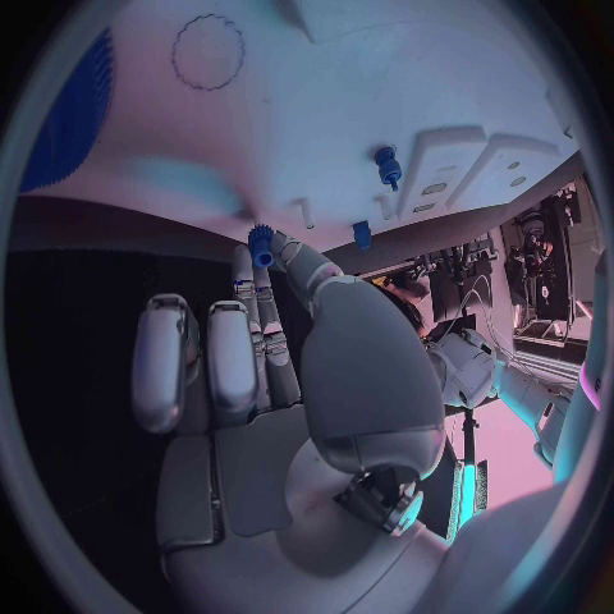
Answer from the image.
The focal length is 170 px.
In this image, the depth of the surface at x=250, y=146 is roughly 0.067 metres.
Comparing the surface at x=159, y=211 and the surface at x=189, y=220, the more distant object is the surface at x=189, y=220.
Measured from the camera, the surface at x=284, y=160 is 0.082 metres away.
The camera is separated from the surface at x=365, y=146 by 0.079 metres.
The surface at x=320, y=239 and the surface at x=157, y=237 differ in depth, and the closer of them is the surface at x=157, y=237.
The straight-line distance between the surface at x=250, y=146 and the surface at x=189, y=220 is 0.068 metres.
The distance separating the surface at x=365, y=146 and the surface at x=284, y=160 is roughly 0.047 metres.
